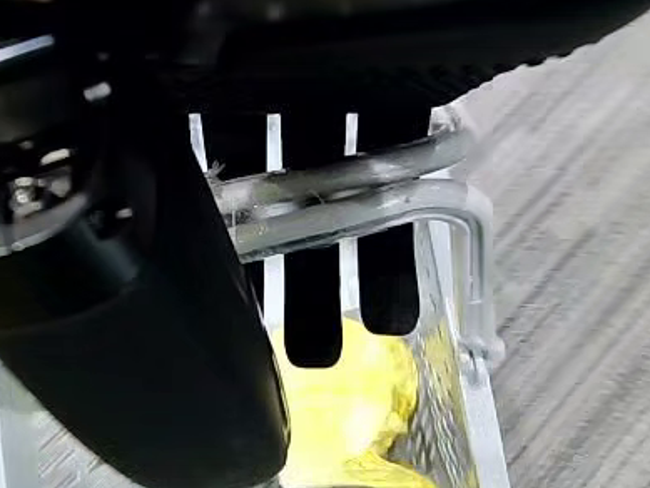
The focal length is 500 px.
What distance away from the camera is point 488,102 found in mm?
754

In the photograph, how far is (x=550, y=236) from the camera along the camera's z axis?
653 millimetres

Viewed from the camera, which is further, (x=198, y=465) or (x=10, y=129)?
(x=198, y=465)

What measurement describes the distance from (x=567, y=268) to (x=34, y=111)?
0.664 metres

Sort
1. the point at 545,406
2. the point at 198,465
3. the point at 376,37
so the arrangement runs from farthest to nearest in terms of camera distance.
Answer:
the point at 545,406
the point at 198,465
the point at 376,37

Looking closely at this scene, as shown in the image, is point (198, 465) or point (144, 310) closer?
point (144, 310)

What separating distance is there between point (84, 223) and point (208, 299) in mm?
19

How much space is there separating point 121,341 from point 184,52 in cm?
3.4

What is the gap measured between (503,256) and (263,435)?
61.3cm

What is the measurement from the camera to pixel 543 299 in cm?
62.0

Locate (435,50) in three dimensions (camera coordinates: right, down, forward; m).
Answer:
(0.011, -0.020, 0.055)

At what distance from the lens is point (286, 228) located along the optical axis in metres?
0.094

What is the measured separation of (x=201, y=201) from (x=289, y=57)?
21 millimetres

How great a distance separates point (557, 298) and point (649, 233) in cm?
13.9

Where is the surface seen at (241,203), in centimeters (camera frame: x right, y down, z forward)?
(-1.6, -0.8, 9.4)

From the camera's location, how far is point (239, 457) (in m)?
0.081

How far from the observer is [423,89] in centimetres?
6.7

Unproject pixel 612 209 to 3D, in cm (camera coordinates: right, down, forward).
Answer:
(35.2, -4.1, 66.0)

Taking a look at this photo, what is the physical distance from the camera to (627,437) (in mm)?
549

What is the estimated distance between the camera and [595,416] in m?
0.560

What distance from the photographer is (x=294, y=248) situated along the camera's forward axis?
0.096 metres

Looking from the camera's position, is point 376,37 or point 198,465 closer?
point 376,37

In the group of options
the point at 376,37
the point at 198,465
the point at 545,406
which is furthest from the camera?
the point at 545,406
